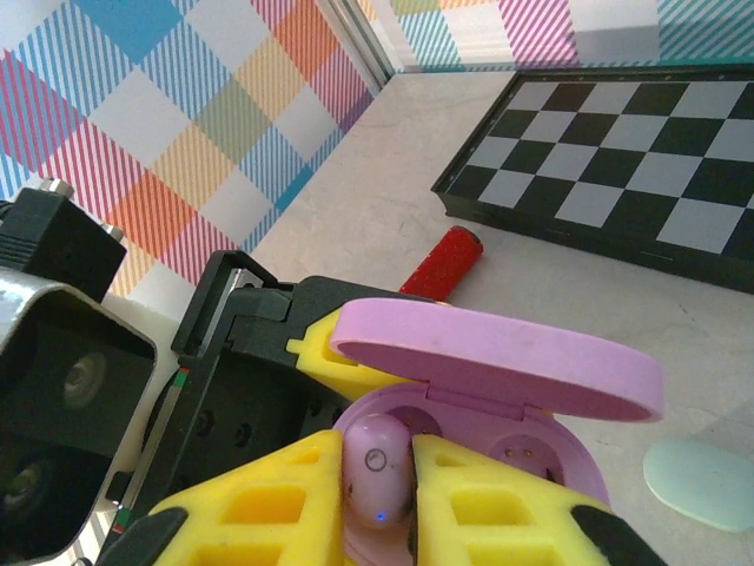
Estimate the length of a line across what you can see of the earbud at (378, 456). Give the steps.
Actual size ≈ 1.9 cm
Edge pixels: (378, 414), (378, 527)
Size in pixels = 527 - 414 = 113 px
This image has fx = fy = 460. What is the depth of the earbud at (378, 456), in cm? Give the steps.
Depth = focal length × actual size / size in pixels = 460 × 1.9 / 113 = 7.7 cm
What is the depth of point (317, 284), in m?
0.124
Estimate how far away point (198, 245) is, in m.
0.678
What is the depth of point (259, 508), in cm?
7.1
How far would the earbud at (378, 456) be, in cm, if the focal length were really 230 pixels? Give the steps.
Depth = focal length × actual size / size in pixels = 230 × 1.9 / 113 = 3.9 cm
